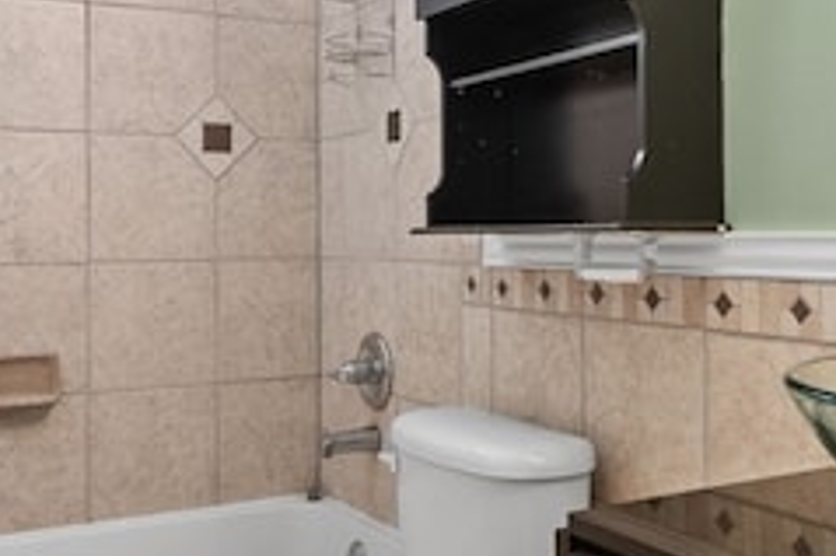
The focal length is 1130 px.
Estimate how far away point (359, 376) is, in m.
2.67
